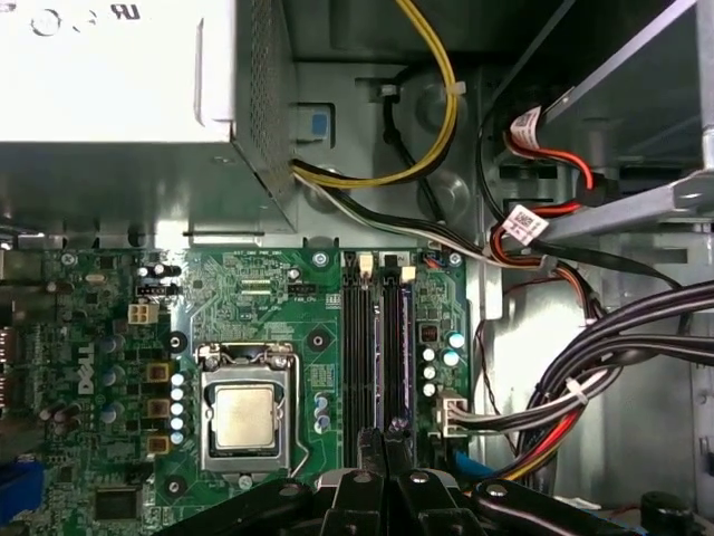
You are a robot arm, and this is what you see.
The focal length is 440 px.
Operator: the camera and the spot at (132,428) less than 48 cm apart? (Y/N)
Robot: Y
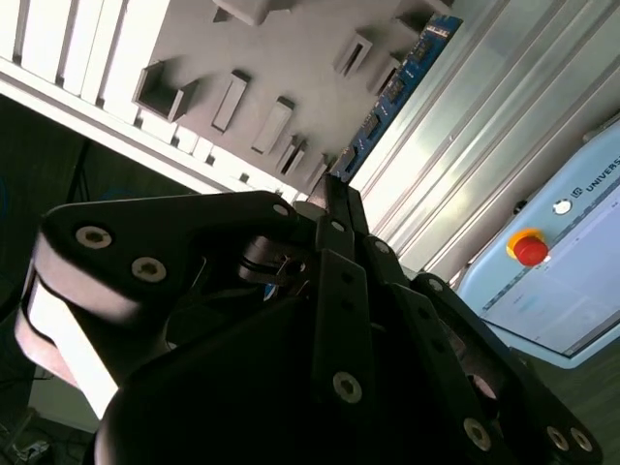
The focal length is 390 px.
Operator: the camera and the spot at (511,168) less than 30 cm apart? (Y/N)
Robot: N
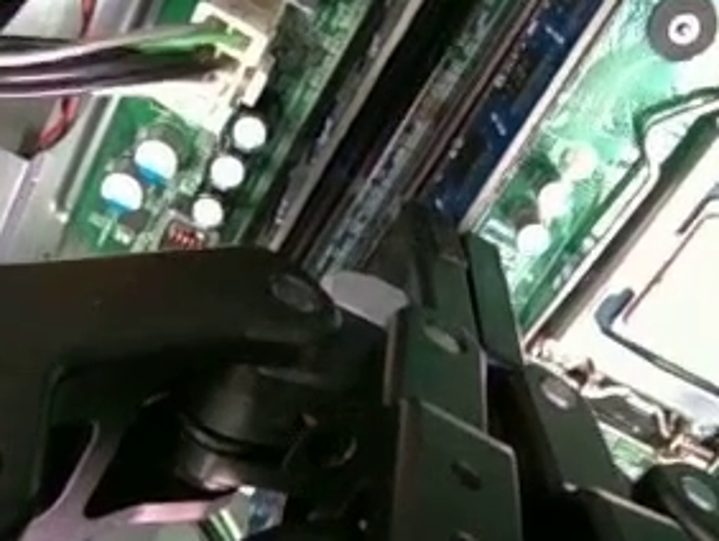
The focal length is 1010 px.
Operator: the camera and the spot at (16,162) less than 10 cm apart? (Y/N)
Robot: N
